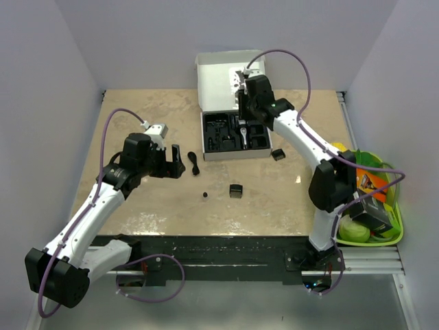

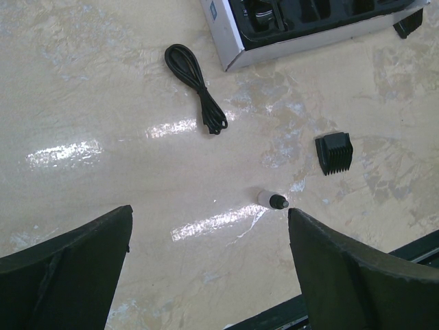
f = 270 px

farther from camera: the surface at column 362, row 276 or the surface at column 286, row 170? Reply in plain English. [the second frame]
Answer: Between the surface at column 362, row 276 and the surface at column 286, row 170, the one lying at greater depth is the surface at column 286, row 170.
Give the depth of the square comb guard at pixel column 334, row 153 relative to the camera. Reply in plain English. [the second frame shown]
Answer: The estimated depth of the square comb guard at pixel column 334, row 153 from the camera is 0.352 meters.
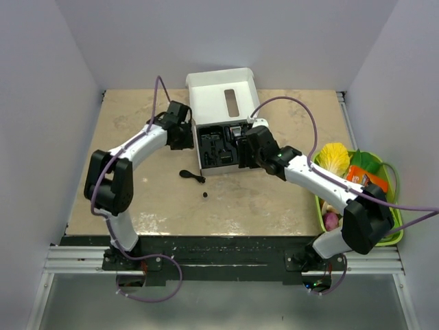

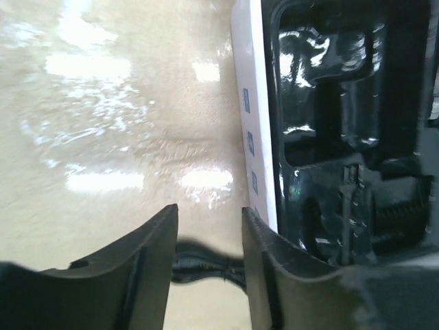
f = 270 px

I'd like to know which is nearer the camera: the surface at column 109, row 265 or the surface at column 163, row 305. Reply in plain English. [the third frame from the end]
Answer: Between the surface at column 109, row 265 and the surface at column 163, row 305, the one more in the foreground is the surface at column 109, row 265.
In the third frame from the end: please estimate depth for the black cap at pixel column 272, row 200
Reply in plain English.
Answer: Along the camera's viewing axis, the black cap at pixel column 272, row 200 is 0.304 meters out.
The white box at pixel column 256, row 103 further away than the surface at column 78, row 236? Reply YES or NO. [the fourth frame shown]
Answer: NO
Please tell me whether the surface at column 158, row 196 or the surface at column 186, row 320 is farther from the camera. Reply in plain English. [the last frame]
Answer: Depth comparison of the surface at column 158, row 196 and the surface at column 186, row 320: the farther is the surface at column 186, row 320.
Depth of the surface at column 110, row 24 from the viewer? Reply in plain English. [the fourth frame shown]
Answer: By my estimate, the surface at column 110, row 24 is 0.177 meters from the camera.
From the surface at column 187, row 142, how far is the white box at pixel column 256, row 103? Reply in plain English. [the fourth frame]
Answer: Measured point to point, the surface at column 187, row 142 and the white box at pixel column 256, row 103 are 0.075 meters apart.
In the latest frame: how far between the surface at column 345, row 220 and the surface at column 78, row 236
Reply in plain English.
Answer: In the real scene, the surface at column 345, row 220 and the surface at column 78, row 236 are separated by 0.209 meters, point to point.
